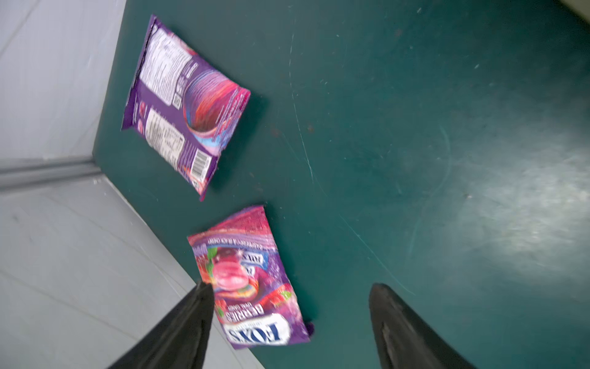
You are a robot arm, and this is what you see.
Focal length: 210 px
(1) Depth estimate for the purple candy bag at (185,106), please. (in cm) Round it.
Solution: Roughly 22 cm
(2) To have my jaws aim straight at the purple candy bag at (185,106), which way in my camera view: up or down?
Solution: Up
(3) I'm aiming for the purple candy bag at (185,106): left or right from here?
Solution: Left
